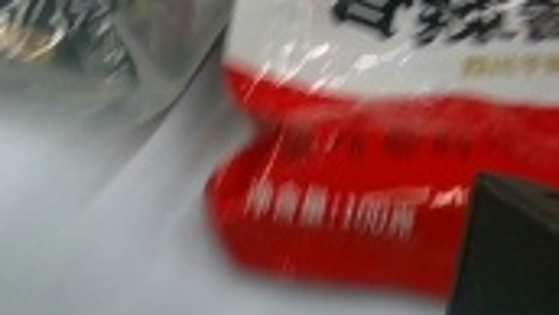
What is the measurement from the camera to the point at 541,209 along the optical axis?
0.319 ft

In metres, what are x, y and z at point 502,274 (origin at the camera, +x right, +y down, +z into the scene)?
(0.029, 0.016, 0.099)

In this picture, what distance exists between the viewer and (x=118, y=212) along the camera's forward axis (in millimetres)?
180

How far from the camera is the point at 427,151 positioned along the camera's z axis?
17.9 centimetres

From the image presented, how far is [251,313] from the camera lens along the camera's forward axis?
0.168 metres

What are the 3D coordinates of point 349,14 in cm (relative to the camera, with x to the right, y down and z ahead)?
(1.8, -4.0, 21.1)

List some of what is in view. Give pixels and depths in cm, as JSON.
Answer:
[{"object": "red packet", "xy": [534, 34], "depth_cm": 20.8}]

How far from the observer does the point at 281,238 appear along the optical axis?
0.172 meters

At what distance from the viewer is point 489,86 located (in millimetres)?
196

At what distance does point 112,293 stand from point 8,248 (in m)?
0.030

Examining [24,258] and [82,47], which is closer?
[24,258]

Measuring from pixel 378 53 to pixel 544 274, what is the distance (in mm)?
120

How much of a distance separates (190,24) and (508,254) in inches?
4.95

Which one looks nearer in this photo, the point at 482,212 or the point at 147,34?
the point at 482,212

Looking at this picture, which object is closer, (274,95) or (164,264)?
(164,264)

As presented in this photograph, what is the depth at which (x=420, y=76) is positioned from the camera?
0.200m

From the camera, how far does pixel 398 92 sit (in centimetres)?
19.5
